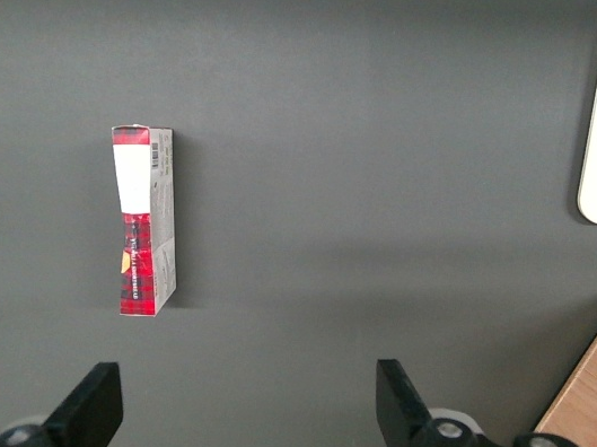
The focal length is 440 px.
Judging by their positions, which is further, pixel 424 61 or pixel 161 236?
pixel 424 61

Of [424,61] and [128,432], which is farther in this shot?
[128,432]

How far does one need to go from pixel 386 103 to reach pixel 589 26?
24.5cm

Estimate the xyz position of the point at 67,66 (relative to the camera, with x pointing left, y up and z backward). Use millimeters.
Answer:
(273, 186, -501)

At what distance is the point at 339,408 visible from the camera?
1.987 feet

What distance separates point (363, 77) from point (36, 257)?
0.468 meters

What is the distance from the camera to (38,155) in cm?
51.9

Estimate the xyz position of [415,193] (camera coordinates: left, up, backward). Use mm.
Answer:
(-145, 37, -551)

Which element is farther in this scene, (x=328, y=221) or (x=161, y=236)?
(x=328, y=221)

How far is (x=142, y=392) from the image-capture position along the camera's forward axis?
58.8cm

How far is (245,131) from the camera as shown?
527mm

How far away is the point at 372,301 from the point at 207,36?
1.267ft

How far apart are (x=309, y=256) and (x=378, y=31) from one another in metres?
0.281

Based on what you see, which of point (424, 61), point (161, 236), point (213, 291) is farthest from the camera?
point (213, 291)

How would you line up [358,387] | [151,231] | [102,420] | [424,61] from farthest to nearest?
1. [358,387]
2. [424,61]
3. [151,231]
4. [102,420]

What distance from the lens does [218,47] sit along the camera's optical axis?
1.662 feet

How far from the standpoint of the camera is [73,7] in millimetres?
490

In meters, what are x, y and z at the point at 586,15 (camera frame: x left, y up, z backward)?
(-0.329, 0.239, -0.517)

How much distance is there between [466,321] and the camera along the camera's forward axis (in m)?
0.586

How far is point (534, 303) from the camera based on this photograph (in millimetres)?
584

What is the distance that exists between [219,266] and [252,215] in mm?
80

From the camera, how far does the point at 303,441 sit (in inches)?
24.19

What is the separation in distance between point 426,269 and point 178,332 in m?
0.334
